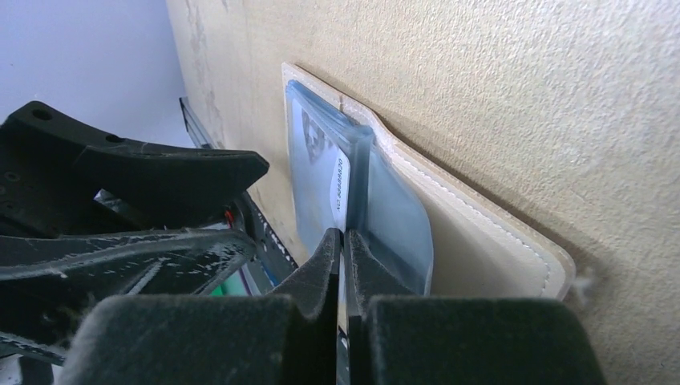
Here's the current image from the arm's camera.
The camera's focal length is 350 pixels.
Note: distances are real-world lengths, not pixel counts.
Any idea how far the point at (36, 257) is from the point at (99, 92)? Tell me briefly.
Roughly 0.566 m.
Compared to the point at (399, 28), how much farther from the lens is the point at (59, 314)? Tell me briefly.
Looks like 0.030 m.
Which has the larger depth value, the point at (192, 200) or the point at (169, 291)? Tell me briefly.
Farther: the point at (192, 200)
